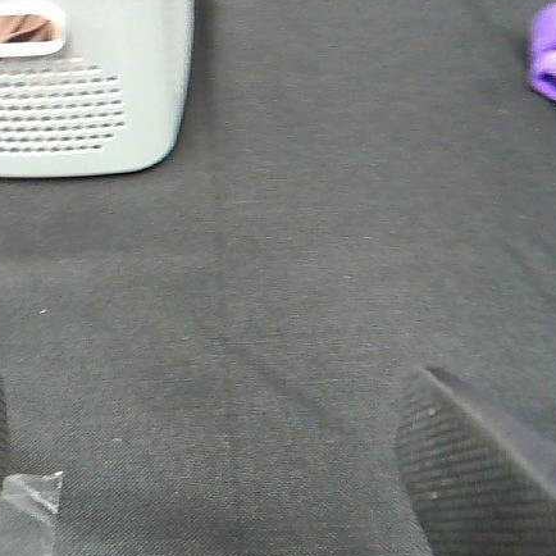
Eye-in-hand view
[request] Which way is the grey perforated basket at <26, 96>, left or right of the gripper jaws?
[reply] left
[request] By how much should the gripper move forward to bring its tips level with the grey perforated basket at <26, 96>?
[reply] 348 mm
